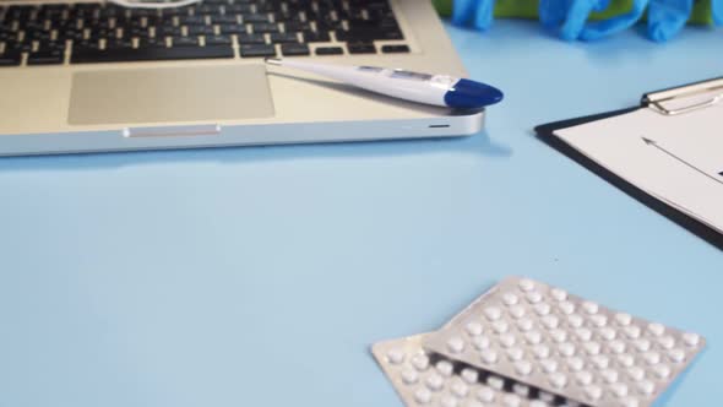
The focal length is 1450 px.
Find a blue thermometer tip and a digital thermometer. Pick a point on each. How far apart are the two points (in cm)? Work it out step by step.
Blue thermometer tip: pixel (472, 95), depth ≈ 74.0 cm
Digital thermometer: pixel (406, 83), depth ≈ 74.9 cm
Gap across the image ≈ 3.4 cm
Depth gap = 74.9 - 74.0 = 0.9 cm
Distance = sqrt(gap across the image^2 + depth gap^2) = sqrt(3.4^2 + 0.9^2) = 3.5 cm
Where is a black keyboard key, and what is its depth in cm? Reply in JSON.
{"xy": [150, 54], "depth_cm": 78.9}
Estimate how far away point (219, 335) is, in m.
0.626
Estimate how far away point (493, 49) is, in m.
0.868
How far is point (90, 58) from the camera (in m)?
0.780
